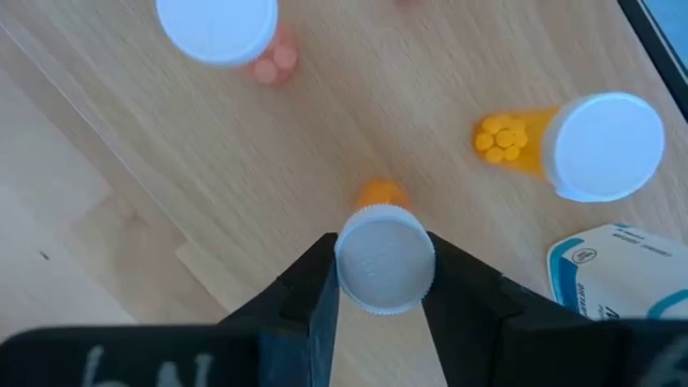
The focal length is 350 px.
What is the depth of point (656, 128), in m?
0.080
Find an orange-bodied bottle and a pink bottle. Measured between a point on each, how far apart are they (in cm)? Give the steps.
Orange-bodied bottle: at (384, 258), depth ≈ 8.7 cm
Pink bottle: at (220, 30), depth ≈ 7.1 cm
Gap in the image plane ≈ 6.1 cm
Depth gap = 8.7 − 7.1 = 1.6 cm
Straight-line distance = √(gap in the image plane² + depth gap²) = √(6.1² + 1.6²) = 6.3 cm
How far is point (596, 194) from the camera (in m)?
0.084
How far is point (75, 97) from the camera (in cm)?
13.4
